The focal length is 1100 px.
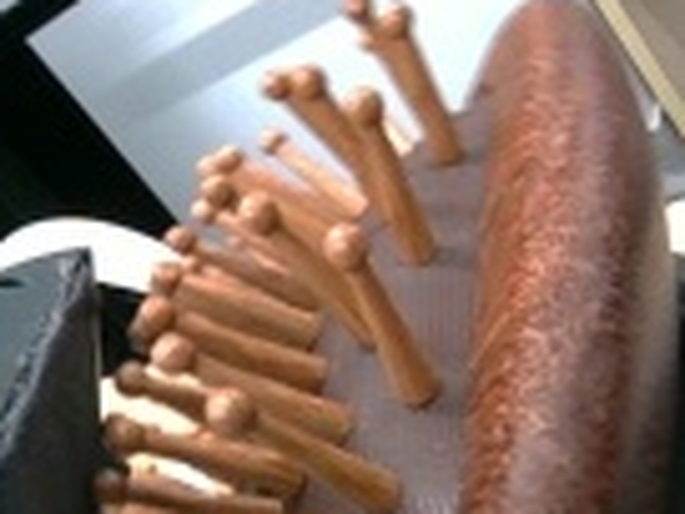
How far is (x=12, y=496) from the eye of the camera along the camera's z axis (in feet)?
0.251

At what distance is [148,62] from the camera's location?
1.640 m

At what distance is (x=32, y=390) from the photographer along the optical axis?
82mm

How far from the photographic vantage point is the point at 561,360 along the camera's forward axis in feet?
0.249

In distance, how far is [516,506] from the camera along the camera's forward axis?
72mm

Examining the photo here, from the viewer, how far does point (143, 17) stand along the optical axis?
1.593 meters
